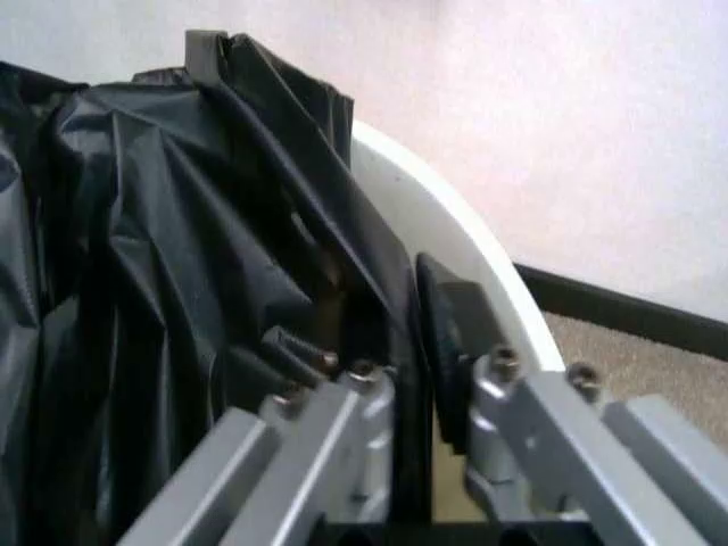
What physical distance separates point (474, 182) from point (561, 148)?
0.092 metres

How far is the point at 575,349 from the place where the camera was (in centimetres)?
50.8

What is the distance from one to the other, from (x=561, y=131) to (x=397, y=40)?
184 millimetres

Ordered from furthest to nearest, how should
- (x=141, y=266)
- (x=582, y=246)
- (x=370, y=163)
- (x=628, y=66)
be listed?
(x=582, y=246) → (x=628, y=66) → (x=370, y=163) → (x=141, y=266)

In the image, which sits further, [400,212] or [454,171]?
[454,171]

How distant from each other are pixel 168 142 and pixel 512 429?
0.444 feet

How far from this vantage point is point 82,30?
379 millimetres

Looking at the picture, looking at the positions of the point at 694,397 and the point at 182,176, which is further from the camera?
the point at 694,397

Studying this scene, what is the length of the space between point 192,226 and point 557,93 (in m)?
0.359

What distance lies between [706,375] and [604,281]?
0.206m

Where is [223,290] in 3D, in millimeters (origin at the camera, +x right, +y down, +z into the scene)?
(-48, 4, 130)

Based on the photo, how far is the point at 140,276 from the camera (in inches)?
5.08

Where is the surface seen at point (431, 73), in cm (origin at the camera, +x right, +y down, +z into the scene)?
(7.2, -14.8, 36.1)

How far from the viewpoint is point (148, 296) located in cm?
12.9

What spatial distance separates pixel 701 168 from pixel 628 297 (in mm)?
165

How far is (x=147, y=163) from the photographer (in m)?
0.136

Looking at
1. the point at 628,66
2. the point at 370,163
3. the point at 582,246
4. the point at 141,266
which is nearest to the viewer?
the point at 141,266

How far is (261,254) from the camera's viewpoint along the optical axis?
0.131 metres

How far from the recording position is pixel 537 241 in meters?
0.470

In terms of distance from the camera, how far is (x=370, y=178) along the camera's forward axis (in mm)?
213

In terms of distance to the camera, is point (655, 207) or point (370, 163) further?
point (655, 207)

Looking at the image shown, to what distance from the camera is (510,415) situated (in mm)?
84

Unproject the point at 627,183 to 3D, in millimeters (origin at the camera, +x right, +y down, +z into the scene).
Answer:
(299, -76, 403)
